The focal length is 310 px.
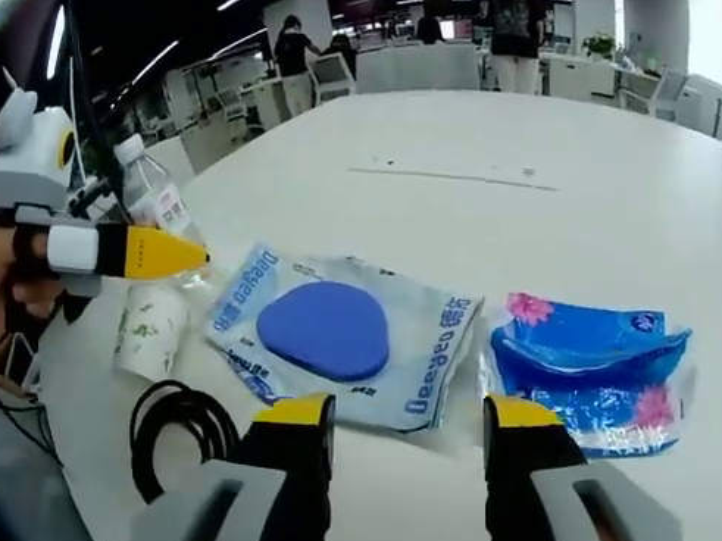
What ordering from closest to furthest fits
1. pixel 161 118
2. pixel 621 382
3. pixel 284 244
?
pixel 621 382
pixel 284 244
pixel 161 118

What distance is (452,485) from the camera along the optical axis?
5.18 inches

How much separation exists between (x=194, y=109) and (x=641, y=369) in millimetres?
6144

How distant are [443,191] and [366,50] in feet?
10.73

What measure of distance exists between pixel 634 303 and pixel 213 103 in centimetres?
594.0

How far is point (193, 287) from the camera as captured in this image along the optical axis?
0.32m

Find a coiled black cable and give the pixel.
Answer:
(178, 419)

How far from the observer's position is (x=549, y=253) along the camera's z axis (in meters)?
0.24

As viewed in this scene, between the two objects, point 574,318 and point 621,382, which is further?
point 574,318

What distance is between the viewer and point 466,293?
22.8 cm

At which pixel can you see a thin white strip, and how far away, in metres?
(458, 174), 0.373 metres

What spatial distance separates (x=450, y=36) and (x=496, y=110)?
273.8cm

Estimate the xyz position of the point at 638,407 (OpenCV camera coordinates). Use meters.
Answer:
(0.160, 0.085, 0.114)

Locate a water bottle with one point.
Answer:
[156, 206]

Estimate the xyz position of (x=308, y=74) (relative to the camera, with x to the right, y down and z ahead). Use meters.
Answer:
(-0.660, -2.150, 2.908)

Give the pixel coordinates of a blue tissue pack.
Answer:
(590,375)

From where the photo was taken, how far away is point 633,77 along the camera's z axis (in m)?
1.53

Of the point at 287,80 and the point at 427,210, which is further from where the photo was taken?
the point at 287,80

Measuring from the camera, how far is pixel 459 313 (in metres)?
0.20

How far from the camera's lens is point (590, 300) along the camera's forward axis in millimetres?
189

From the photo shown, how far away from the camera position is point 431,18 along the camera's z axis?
2.05m
